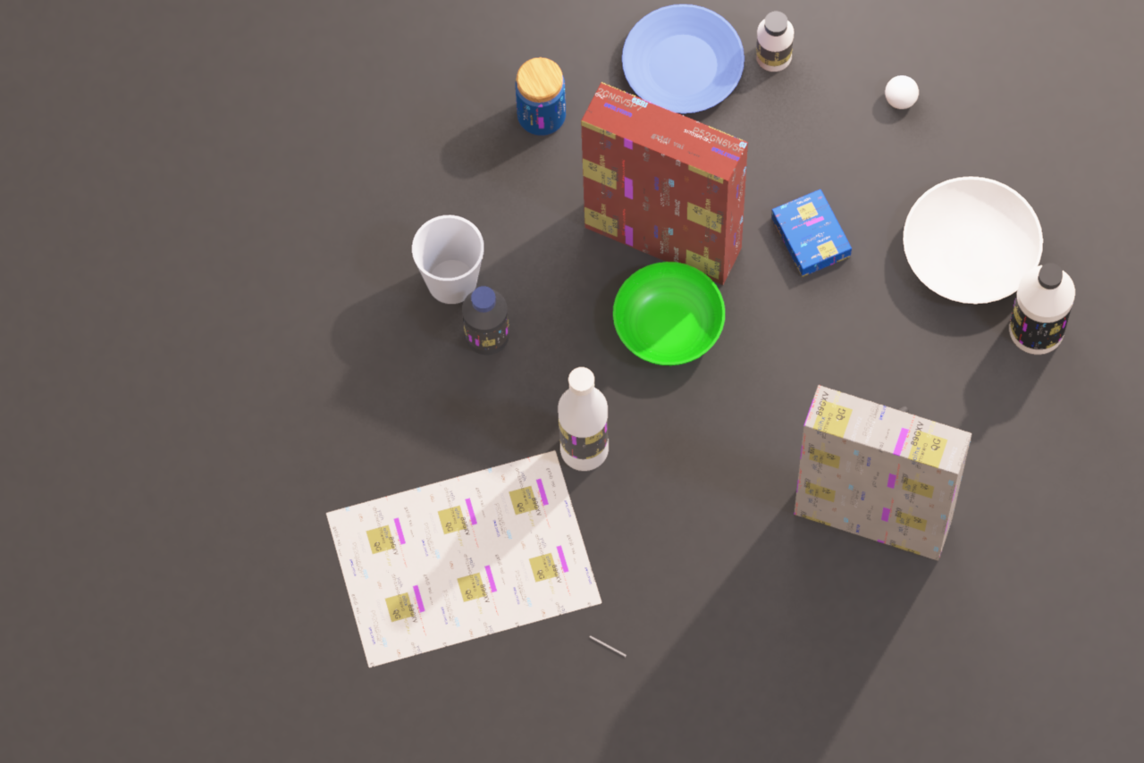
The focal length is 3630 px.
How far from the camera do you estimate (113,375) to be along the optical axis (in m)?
4.601

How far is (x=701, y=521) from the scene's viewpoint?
4513 millimetres

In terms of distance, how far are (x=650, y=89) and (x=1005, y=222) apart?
0.494 meters

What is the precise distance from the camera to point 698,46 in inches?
187.31

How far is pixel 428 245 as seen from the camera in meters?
4.595

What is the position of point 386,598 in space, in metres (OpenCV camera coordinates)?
(-0.229, 0.268, 4.482)

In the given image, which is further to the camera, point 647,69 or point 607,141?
point 647,69

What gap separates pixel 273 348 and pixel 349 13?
487 mm

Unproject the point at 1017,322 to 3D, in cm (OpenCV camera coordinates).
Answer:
(55.8, -7.3, 454.2)

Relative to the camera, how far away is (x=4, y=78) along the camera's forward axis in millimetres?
4764

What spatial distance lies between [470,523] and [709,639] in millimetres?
333

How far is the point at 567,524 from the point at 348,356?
14.22 inches

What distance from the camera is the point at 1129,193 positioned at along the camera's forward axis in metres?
4.671

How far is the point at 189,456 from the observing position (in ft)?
14.955

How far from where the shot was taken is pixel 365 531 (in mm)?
4516

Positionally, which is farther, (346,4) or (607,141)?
(346,4)

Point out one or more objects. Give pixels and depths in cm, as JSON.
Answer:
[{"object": "bowl", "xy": [668, 314], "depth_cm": 461.5}, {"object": "box", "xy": [811, 232], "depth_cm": 463.0}]
